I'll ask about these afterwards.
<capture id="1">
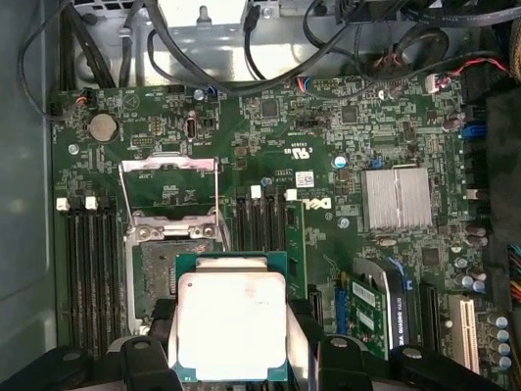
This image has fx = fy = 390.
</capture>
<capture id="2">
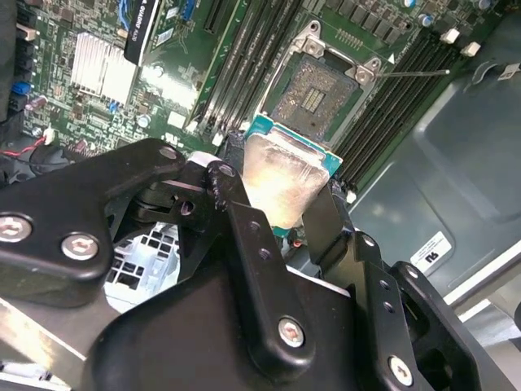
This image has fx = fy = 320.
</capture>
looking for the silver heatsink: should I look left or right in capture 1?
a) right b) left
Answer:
a
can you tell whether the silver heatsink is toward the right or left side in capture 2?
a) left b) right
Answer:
a
